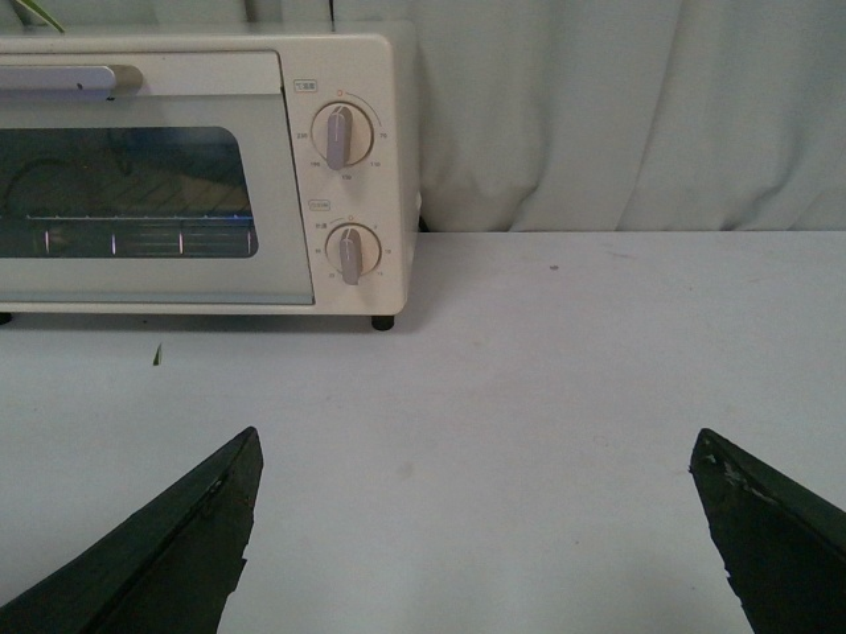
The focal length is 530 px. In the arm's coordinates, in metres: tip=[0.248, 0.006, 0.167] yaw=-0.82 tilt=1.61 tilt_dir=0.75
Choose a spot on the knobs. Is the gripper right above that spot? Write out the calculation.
Knobs: pixel (341, 138)
Going straight down, the gripper lands: below the picture
Offset right in the picture ≈ -0.056 m
Offset up in the picture ≈ 0.240 m
Picture right, in the arm's axes = (cos(yaw), sin(yaw)) = (cos(-0.82), sin(-0.82)) = (0.682, -0.731)
Picture up, in the arm's axes = (-sin(yaw), cos(yaw)) = (0.731, 0.682)
Move = offset right × picture right + offset up × picture up = -0.056 × (0.682, -0.731) + 0.240 × (0.731, 0.682) = (0.137, 0.205) m
Goal = tip + move = (0.248, 0.006) + (0.137, 0.205) = (0.385, 0.211) m
Length of the move = √(0.137² + 0.205²) = 0.247 m
Lined up (within 0.02 m)? 0.247 ≥ 0.02, so no
